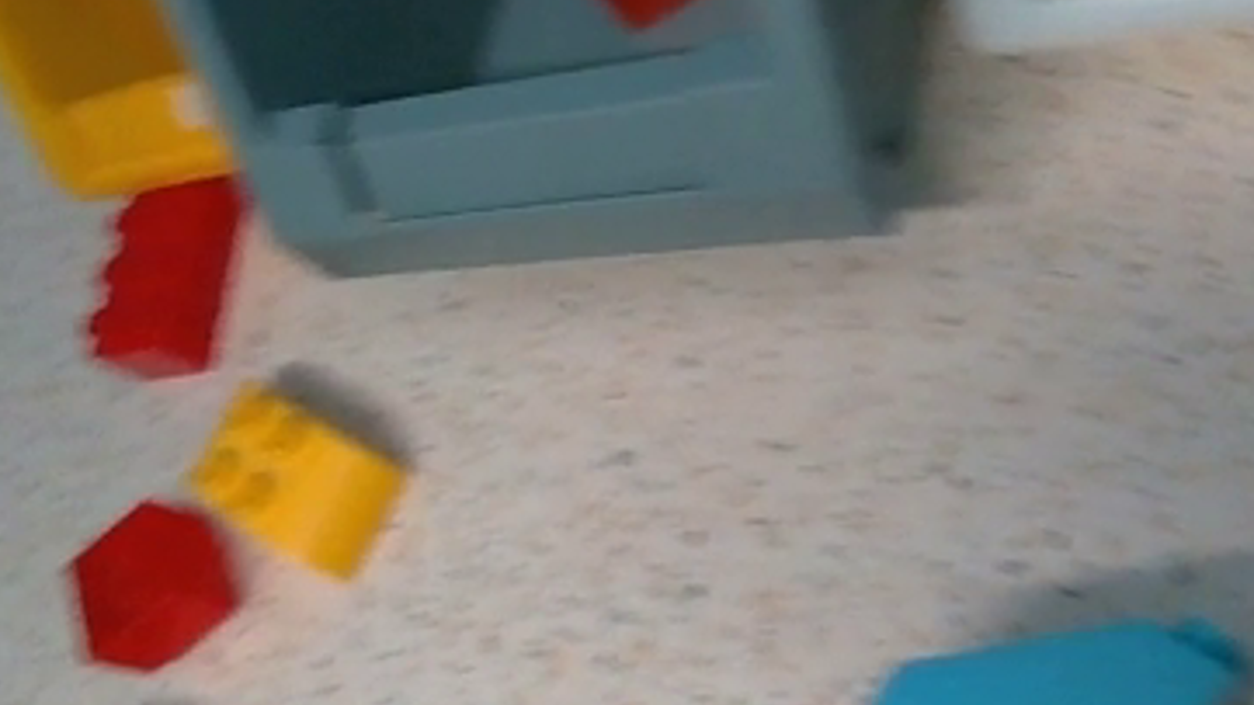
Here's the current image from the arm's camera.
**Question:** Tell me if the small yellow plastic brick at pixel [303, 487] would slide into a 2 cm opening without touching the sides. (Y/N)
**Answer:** N

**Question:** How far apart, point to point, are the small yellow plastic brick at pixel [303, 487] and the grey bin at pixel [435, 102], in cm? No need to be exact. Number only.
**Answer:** 10

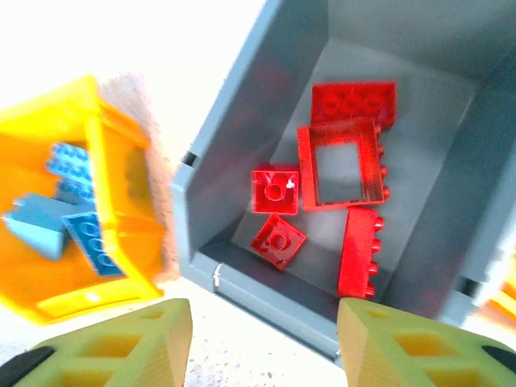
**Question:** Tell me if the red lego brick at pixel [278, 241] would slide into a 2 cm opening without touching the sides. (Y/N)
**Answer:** N

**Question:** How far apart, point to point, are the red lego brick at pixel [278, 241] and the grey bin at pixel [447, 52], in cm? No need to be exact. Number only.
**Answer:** 19

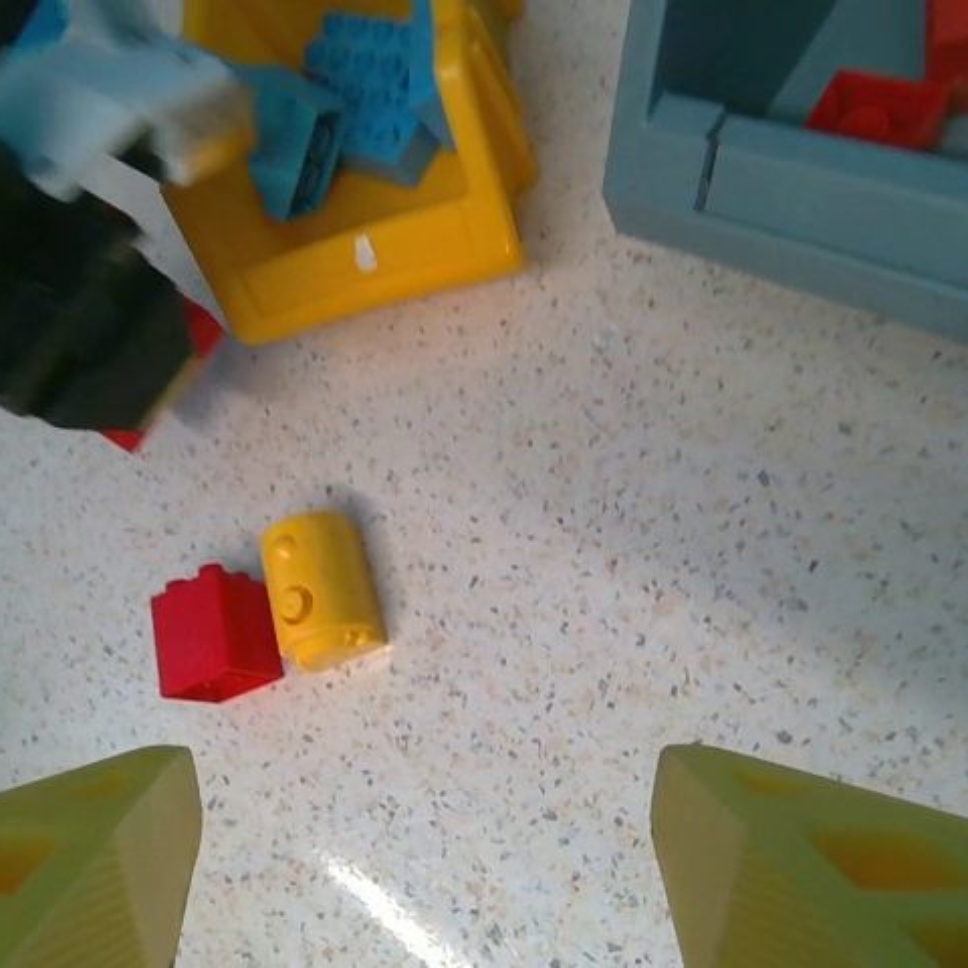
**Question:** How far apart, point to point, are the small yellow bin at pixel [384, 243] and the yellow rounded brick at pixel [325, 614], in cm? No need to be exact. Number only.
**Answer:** 13

